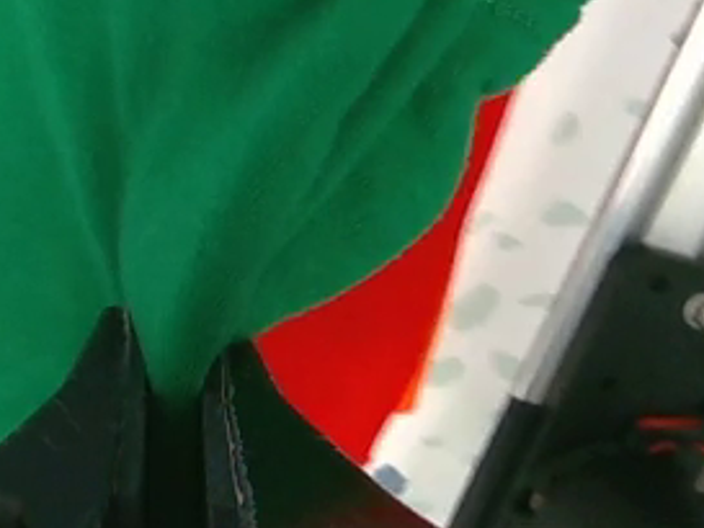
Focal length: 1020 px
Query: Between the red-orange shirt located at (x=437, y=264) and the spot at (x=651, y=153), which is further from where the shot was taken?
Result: spot at (x=651, y=153)
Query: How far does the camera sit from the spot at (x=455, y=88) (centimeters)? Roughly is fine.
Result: 16
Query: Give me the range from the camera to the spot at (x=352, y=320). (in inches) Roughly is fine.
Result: 12
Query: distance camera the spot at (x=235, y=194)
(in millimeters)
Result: 125
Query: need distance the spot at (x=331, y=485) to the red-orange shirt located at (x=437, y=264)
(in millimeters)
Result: 217
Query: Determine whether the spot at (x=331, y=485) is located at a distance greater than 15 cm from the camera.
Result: no
